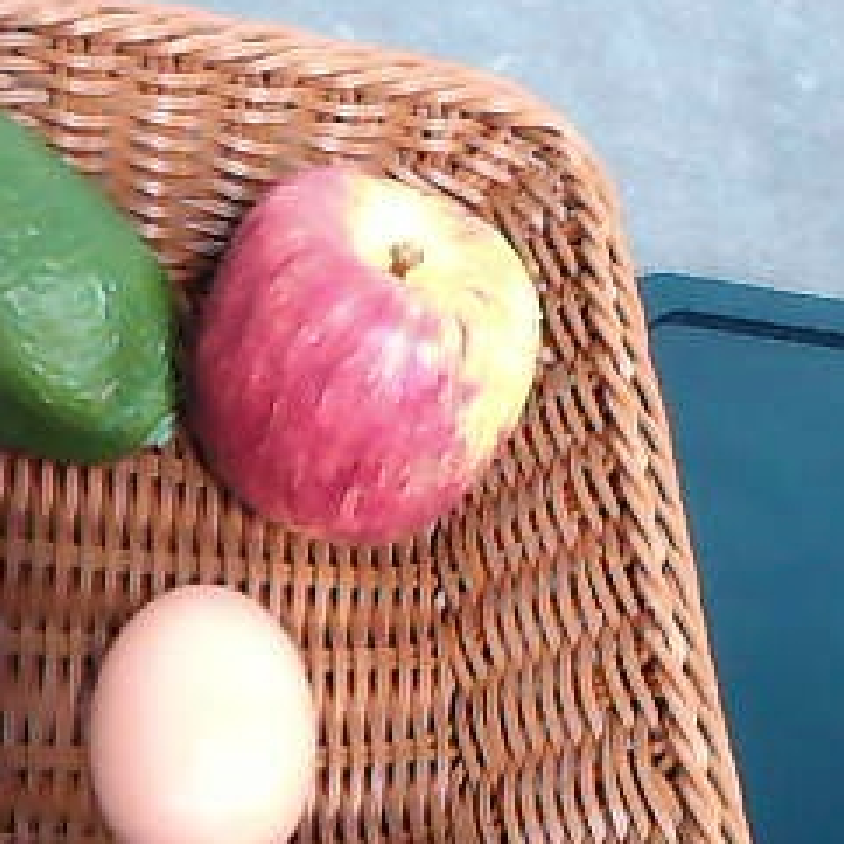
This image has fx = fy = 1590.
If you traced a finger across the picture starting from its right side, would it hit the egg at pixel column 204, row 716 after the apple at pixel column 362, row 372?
yes

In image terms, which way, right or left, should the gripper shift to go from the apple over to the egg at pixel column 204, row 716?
left

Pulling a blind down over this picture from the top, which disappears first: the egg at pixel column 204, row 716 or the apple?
the apple

